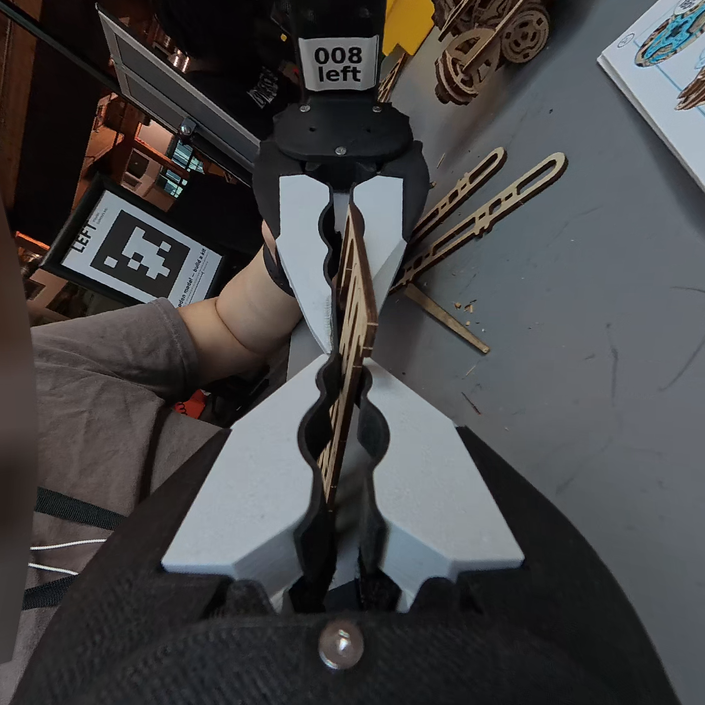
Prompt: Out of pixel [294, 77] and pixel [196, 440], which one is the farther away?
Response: Pixel [294, 77], I'd say.

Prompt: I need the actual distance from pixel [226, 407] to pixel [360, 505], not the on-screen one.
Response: Around 45.6 inches, point to point.

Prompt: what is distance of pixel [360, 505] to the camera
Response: Looks like 7.5 inches.

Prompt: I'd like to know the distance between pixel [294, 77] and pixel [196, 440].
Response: Approximately 48.7 inches.

